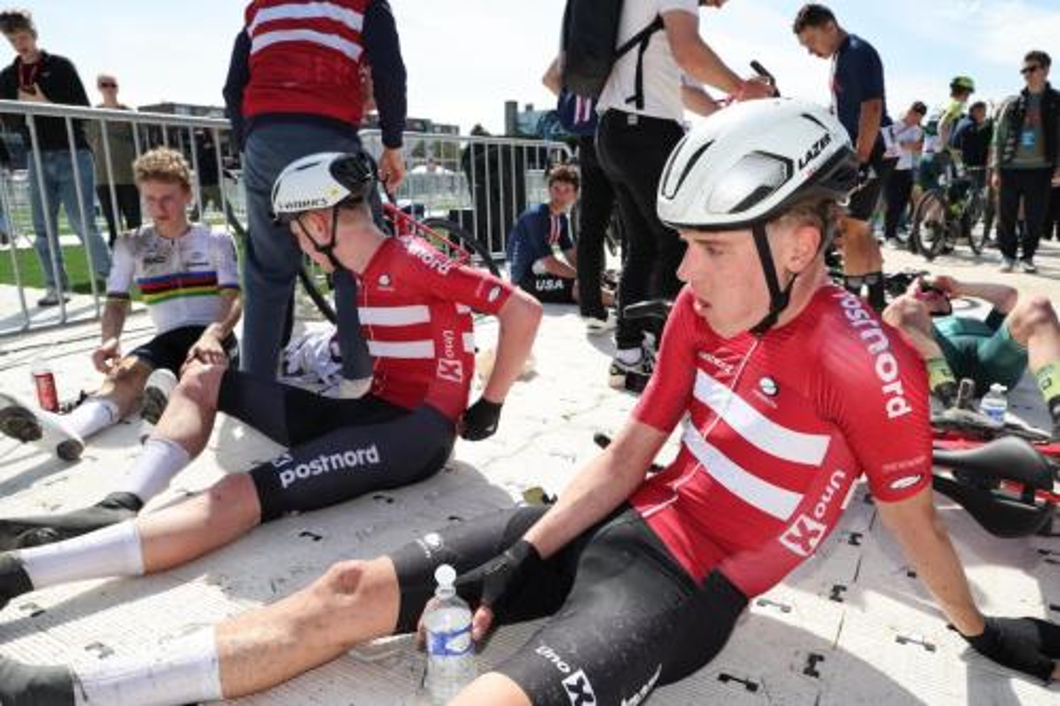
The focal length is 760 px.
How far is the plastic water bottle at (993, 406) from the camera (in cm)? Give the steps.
Edge pixels: (995, 384), (995, 423)
Actual size ≈ 18.5 cm
Size in pixels = 423 - 384 = 39 px
Depth = focal length × actual size / size in pixels = 760 × 18.5 / 39 = 360.5 cm
